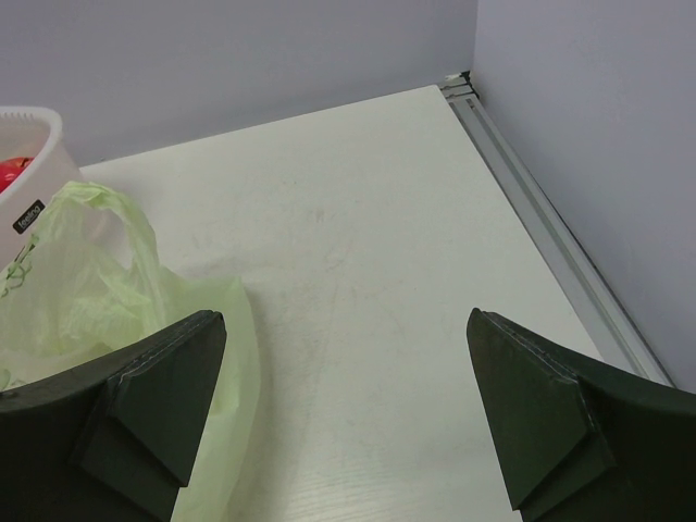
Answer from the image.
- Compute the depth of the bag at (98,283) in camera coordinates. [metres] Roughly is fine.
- 0.37m
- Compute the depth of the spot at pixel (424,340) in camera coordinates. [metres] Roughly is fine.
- 0.42m
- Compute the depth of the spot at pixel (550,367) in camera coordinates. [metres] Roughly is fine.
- 0.09m
